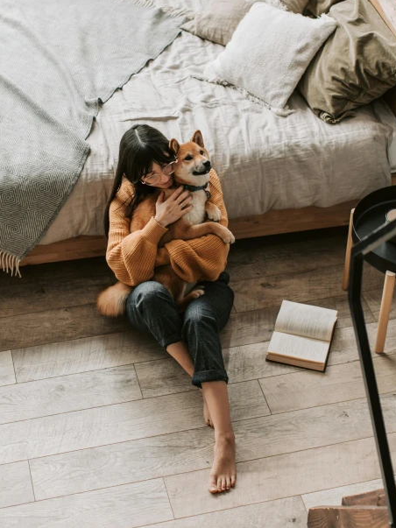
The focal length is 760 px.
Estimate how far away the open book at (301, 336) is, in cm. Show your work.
Endpoints: (308, 304), (295, 366)
True size ~ 18.7 cm
Size in the image = sqrt((308 - 295)**2 + (366 - 304)**2) = 63 px
Distance = focal length * true size / size in the image = 760 * 18.7 / 63 = 225.6 cm
